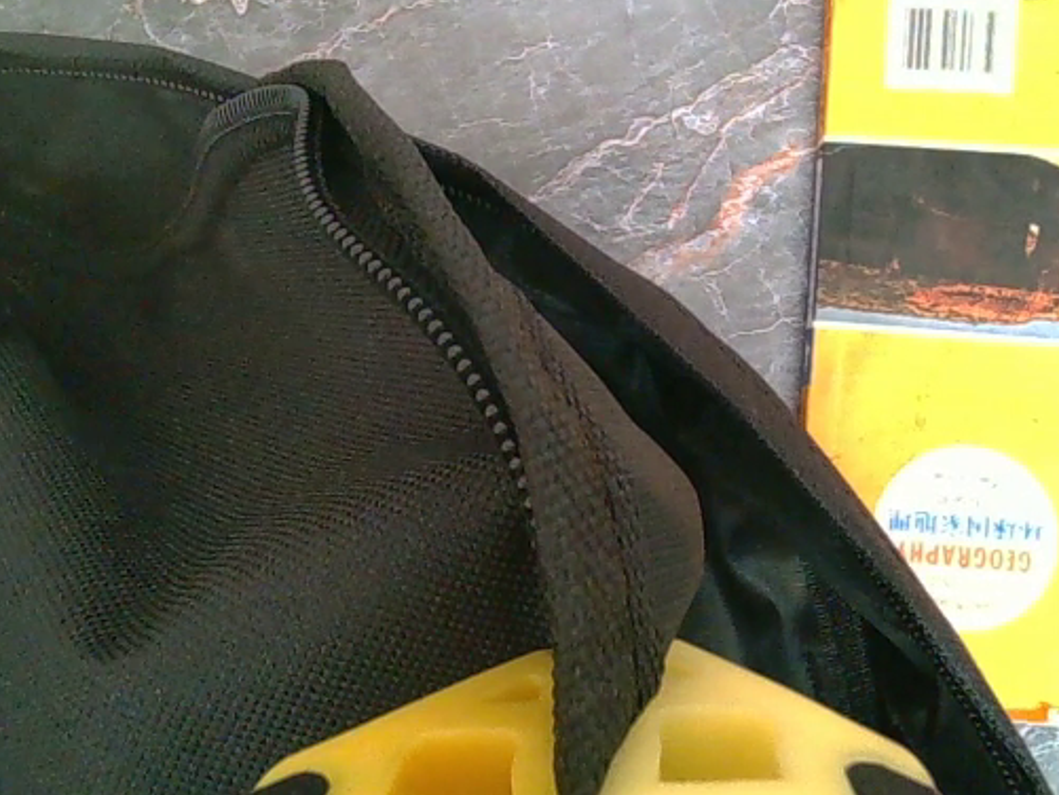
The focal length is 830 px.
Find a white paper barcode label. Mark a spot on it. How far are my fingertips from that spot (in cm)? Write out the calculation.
Where the fingertips would meet: pixel (587, 673), depth ~ 9.4 cm
White paper barcode label: pixel (952, 24), depth ~ 24.2 cm
Ahead = object depth - fingertip depth = 24.2 - 9.4 = 14.8 cm
Right of the fingertips ~ 10.9 cm
Down from the fingertips ~ -13.5 cm
Distance = sqrt(ahead**2 + right**2 + down**2) = sqrt(14.8**2 + 10.9**2 + (-13.5)**2) = 22.8 cm
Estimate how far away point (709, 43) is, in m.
0.245
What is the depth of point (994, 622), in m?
0.226
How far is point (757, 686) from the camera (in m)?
0.076
